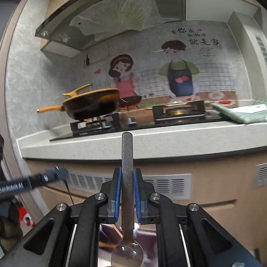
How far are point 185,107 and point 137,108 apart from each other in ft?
1.351

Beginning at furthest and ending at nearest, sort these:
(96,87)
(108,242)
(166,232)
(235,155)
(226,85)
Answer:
(96,87), (226,85), (108,242), (235,155), (166,232)

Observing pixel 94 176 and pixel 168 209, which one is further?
pixel 94 176

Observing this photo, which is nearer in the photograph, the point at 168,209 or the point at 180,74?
the point at 168,209

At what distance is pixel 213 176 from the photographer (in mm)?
244

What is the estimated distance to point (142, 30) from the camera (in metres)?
0.695

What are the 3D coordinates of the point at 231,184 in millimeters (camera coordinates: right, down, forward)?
(249, 123, 229)

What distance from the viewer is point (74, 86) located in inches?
38.02

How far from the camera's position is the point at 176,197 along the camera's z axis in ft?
0.927

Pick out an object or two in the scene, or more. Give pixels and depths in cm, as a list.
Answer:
- speckled grey handle (127,164): 12.3 cm

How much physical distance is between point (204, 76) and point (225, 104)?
0.720 ft

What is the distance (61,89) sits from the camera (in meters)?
0.828

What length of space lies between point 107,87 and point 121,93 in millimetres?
127

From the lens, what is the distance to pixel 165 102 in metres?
0.782

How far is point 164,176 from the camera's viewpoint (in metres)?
0.282

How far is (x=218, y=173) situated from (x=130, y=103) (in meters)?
0.719

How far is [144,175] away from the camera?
29.8 centimetres

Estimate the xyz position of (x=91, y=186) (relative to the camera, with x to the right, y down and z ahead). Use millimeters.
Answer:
(-135, 170, 366)
